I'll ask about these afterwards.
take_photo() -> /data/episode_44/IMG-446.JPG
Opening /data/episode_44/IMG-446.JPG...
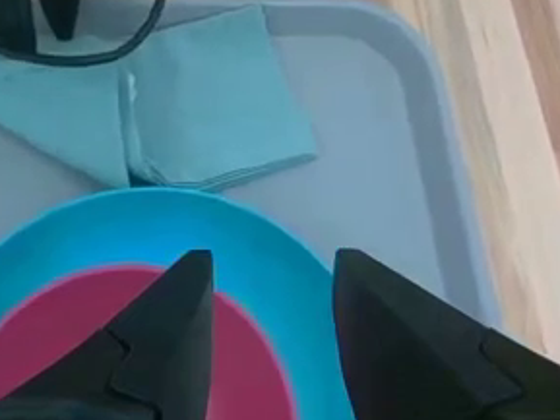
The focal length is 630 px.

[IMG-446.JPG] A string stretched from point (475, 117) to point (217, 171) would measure 19.6 centimetres.
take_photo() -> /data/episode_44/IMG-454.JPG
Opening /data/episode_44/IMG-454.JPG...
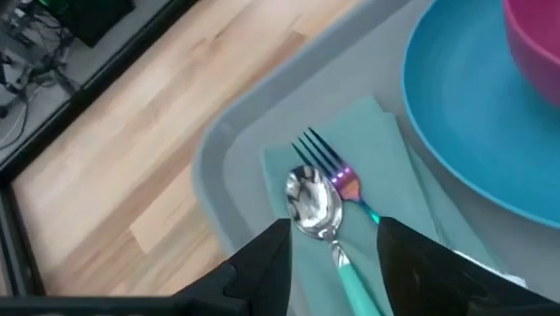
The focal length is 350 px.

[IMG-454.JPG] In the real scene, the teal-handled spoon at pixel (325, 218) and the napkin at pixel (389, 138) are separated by 8.1 centimetres, point to point.
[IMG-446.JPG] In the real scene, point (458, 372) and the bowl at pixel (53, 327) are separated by 26.7 centimetres, point to point.
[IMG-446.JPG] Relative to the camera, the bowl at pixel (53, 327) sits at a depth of 29.9 centimetres.
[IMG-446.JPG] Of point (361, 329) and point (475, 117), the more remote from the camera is point (475, 117).
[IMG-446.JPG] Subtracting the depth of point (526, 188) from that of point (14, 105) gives -8.1 centimetres.
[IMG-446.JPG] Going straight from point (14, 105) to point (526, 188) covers 34.8 centimetres.
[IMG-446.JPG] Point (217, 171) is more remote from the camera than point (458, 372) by 33.0 centimetres.
